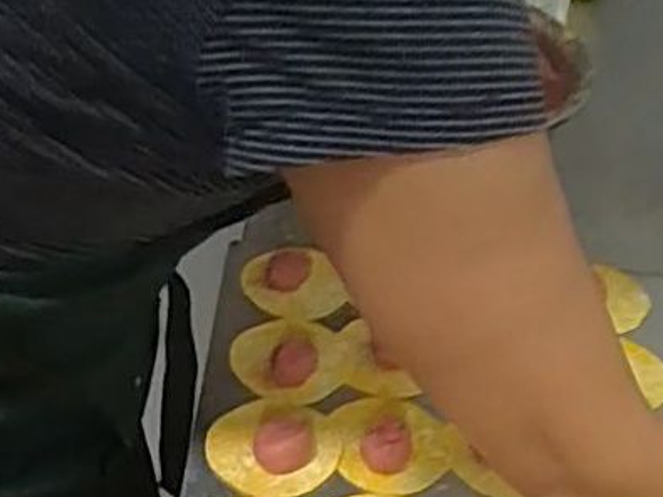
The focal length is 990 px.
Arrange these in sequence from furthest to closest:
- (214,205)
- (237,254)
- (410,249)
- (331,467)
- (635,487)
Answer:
(237,254) > (331,467) > (214,205) > (635,487) > (410,249)

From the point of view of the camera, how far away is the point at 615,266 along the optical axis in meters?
0.81

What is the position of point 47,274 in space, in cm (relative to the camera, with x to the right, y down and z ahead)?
(-13.9, 1.4, 49.8)

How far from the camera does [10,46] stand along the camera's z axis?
41.7cm

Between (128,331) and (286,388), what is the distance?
15.0 cm

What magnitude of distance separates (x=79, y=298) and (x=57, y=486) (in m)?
0.14

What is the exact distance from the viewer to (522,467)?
45.1cm

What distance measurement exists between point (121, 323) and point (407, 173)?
242 mm

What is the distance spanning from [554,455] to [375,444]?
20.6 centimetres

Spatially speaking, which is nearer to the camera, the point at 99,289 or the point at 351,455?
the point at 99,289

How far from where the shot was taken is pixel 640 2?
1134mm

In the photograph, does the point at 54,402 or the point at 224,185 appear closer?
the point at 224,185

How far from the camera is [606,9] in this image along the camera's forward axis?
3.791 ft

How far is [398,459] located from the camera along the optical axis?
24.54 inches

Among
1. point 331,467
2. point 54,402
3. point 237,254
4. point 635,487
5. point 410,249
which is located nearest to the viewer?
point 410,249

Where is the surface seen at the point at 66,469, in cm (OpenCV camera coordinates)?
(-15.8, 13.3, 59.5)

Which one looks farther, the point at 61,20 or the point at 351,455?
the point at 351,455

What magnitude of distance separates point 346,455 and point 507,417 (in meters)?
0.22

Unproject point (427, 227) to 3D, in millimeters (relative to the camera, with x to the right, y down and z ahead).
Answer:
(38, -8, 396)

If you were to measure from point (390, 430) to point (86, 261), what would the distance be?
23.4 cm

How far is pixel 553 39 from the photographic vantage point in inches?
32.73

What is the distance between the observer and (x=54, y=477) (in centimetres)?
59.3

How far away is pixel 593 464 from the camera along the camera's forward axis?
17.45 inches
